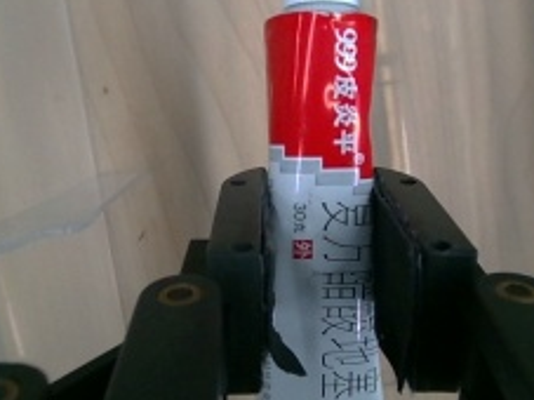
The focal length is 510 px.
What would you say the width of the red label near (321,43) is?
Answer: About 1.9 cm.
i need the depth for the red label near (321,43)
Answer: About 9.3 cm.
